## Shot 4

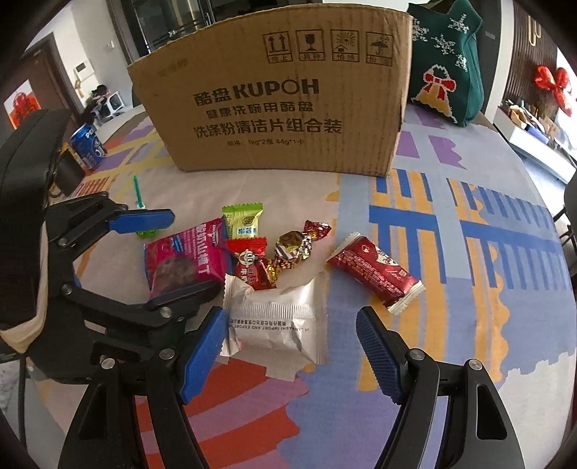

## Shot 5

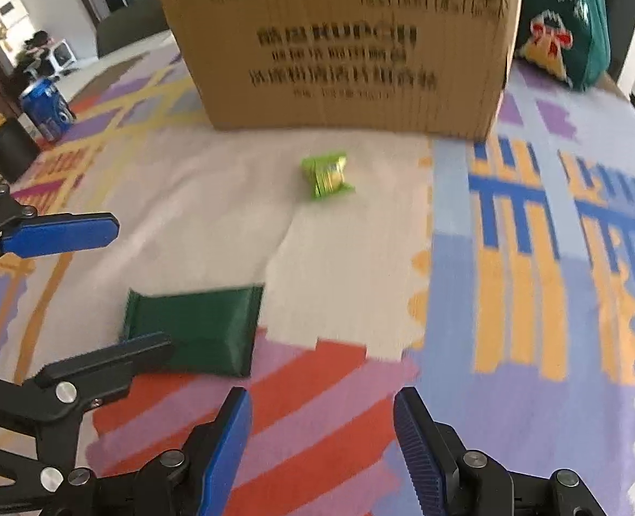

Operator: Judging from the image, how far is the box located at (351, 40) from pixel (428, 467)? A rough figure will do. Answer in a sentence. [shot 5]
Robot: From the box located at (351, 40) to pixel (428, 467) it is 0.22 m.
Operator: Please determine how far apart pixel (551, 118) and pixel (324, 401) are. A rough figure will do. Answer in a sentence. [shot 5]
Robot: From pixel (551, 118) to pixel (324, 401) it is 0.31 m.
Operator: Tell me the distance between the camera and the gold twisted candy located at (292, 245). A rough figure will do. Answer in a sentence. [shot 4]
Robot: The gold twisted candy located at (292, 245) appears at a camera distance of 0.14 m.
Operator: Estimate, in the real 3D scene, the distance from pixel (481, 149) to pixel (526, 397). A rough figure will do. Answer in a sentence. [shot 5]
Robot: The distance from pixel (481, 149) to pixel (526, 397) is 0.17 m.
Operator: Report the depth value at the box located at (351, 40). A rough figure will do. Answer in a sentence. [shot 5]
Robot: The distance from the camera to the box located at (351, 40) is 0.17 m.
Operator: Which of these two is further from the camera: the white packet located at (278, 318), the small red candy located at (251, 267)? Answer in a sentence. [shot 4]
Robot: Between the white packet located at (278, 318) and the small red candy located at (251, 267), the greater distance from the camera belongs to the small red candy.
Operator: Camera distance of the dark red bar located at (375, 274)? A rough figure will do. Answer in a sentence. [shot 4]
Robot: Along the camera's viewing axis, the dark red bar located at (375, 274) is 0.12 m out.
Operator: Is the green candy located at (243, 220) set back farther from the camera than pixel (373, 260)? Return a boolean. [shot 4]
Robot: True
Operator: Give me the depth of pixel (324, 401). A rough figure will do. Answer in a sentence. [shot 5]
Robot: The z-distance from the camera to pixel (324, 401) is 0.14 m.
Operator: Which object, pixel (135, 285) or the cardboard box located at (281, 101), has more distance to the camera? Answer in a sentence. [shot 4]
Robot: Comparing pixel (135, 285) with the cardboard box located at (281, 101), the object at greater depth is pixel (135, 285).
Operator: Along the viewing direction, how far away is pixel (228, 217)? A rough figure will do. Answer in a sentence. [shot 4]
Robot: Looking through the camera, pixel (228, 217) is about 0.15 m away.
